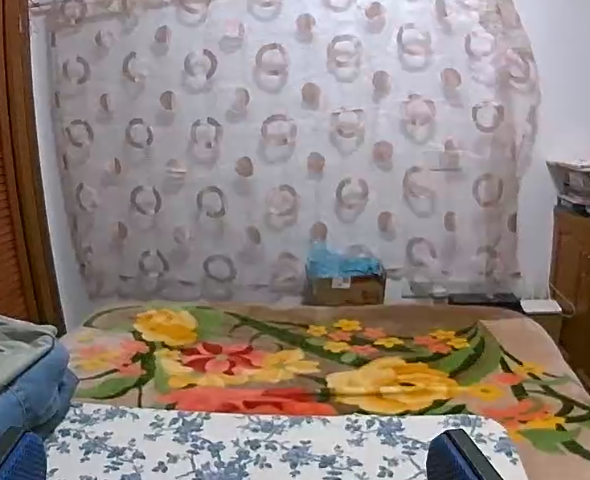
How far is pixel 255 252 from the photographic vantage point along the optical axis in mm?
2246

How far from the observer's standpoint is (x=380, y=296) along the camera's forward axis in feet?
6.581

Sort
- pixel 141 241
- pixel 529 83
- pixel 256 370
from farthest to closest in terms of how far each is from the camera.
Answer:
1. pixel 141 241
2. pixel 529 83
3. pixel 256 370

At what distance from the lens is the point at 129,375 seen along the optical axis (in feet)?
3.702

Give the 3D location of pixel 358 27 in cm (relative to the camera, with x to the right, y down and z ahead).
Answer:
(29.1, -91.3, 203.3)

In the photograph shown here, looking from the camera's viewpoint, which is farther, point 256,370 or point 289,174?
point 289,174

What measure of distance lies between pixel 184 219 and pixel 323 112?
2.556ft

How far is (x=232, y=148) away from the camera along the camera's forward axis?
7.161 feet

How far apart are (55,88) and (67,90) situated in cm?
7.4

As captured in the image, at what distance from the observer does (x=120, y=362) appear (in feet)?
3.904

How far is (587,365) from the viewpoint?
167.4cm

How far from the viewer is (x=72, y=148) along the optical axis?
226.3cm

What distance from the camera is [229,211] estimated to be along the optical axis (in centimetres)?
222.9

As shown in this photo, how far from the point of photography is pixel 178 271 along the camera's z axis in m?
2.306

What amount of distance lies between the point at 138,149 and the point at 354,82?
39.72 inches

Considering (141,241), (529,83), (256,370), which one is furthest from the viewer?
(141,241)

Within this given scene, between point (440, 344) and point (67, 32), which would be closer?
point (440, 344)

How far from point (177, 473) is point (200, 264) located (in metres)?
1.902

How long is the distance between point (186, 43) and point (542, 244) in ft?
5.897

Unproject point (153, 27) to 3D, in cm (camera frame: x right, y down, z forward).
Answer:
(-61.7, -99.4, 212.5)

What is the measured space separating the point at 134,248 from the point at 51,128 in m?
0.749

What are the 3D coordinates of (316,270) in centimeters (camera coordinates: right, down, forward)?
(8.8, 12.5, 208.4)

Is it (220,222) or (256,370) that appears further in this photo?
(220,222)
